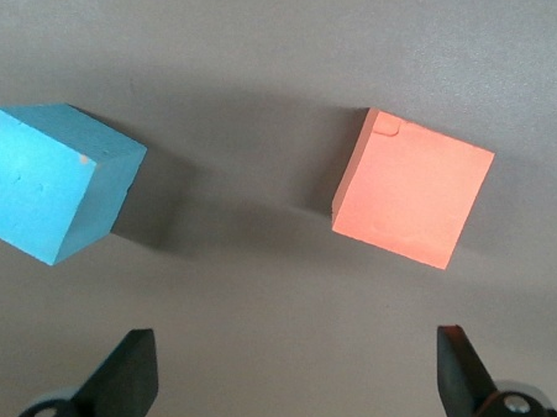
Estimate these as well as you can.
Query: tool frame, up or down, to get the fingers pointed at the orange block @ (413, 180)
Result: Up.
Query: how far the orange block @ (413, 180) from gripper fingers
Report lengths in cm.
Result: 9.4 cm.
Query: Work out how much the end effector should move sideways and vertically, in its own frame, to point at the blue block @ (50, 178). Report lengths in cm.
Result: Left: 12.6 cm / up: 4.1 cm.
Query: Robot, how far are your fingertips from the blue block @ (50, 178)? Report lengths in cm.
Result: 15.4 cm.
